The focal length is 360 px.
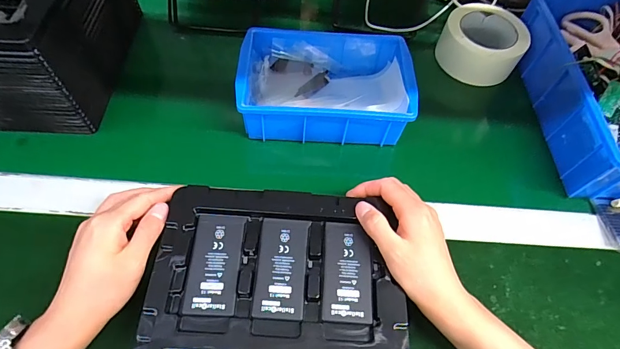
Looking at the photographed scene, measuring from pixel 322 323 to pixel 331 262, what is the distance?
2.03 inches

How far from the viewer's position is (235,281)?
0.316 meters

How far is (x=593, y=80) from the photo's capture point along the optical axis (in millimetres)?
412

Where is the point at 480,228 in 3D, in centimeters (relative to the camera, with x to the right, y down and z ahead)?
(19.7, 6.3, 42.2)

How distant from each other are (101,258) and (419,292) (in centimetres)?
26.4

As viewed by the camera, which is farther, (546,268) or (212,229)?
(546,268)

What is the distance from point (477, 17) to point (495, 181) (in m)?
0.240

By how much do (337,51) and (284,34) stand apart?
72mm

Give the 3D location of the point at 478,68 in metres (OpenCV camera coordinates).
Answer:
(0.224, -0.141, 0.484)

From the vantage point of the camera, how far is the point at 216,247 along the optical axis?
0.329 metres

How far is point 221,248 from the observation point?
1.079ft

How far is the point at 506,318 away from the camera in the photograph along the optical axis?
1.156 feet

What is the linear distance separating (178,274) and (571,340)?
36.7 cm

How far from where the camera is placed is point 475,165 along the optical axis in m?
0.567

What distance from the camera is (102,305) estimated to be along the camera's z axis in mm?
294

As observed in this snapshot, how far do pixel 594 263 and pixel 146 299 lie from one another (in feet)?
1.448

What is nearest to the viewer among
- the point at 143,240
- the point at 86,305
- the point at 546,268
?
the point at 86,305

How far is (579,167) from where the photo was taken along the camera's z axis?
40.5 centimetres

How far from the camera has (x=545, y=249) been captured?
0.387m

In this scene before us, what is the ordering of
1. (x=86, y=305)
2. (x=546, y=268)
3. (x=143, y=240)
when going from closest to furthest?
1. (x=86, y=305)
2. (x=143, y=240)
3. (x=546, y=268)

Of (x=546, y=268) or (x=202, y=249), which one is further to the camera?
(x=546, y=268)

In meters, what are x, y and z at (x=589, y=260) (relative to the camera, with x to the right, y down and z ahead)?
(0.294, 0.090, 0.384)

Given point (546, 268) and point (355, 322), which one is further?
point (546, 268)
